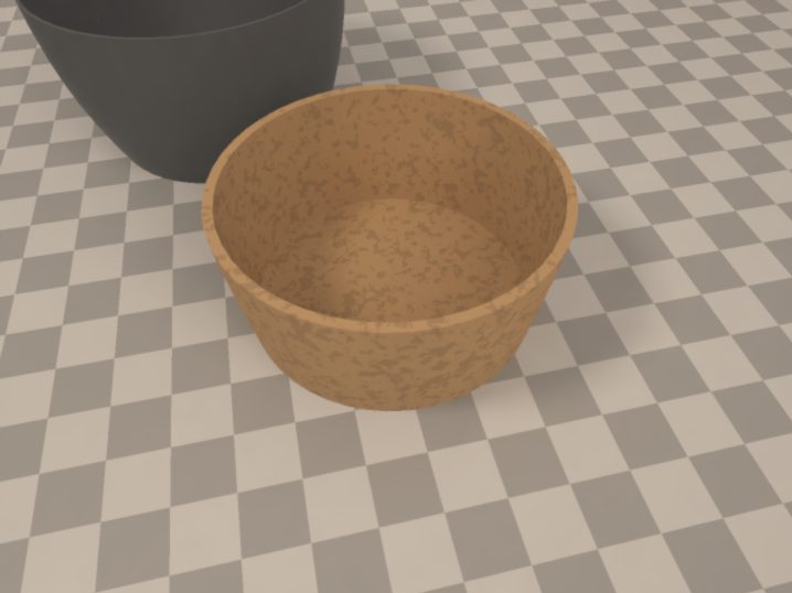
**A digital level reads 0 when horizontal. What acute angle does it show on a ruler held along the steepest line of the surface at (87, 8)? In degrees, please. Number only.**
82

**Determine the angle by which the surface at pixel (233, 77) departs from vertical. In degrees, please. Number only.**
5

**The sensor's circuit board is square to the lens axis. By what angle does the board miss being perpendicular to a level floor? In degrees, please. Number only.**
50

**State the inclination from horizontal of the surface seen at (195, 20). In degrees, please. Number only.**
75

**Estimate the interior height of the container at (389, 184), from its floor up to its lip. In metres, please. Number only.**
0.058

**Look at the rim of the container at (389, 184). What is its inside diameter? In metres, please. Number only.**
0.131

